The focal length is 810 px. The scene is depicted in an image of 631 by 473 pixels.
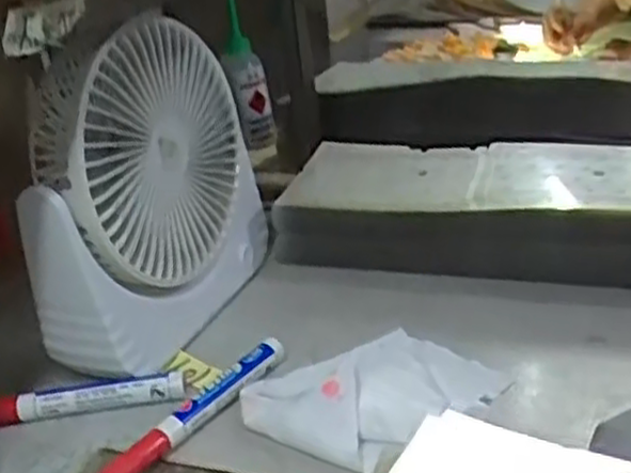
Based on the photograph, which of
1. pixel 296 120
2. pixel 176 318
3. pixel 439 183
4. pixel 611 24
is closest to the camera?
pixel 176 318

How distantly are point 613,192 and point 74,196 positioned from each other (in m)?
0.343

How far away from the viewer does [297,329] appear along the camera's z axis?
56.3 centimetres

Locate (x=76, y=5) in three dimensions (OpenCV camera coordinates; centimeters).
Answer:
(-11.5, -11.1, 39.3)

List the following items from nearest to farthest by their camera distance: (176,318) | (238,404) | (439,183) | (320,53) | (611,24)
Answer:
(238,404), (176,318), (439,183), (320,53), (611,24)

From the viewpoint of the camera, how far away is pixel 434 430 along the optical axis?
403 mm

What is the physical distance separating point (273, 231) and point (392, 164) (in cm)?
10.7

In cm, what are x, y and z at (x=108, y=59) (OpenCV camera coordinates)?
(-11.6, -9.9, 45.7)

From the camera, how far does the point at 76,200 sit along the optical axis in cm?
44.8

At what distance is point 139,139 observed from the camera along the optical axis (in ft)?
1.598

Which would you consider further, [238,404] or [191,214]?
[191,214]

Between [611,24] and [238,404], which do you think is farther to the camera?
[611,24]

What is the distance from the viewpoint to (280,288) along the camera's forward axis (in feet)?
1.990

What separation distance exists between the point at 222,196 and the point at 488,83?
298 millimetres

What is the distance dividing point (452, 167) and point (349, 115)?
199 mm

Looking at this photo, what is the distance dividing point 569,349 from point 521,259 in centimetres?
9.0

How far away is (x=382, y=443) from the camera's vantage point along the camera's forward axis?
427 millimetres

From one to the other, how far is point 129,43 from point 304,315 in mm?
221

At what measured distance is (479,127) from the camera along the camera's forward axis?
0.763m

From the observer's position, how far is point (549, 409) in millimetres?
447

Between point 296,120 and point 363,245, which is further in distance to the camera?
point 296,120

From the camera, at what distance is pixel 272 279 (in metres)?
0.616

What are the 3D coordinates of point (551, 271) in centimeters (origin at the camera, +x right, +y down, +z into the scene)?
(16.3, 2.4, 55.9)
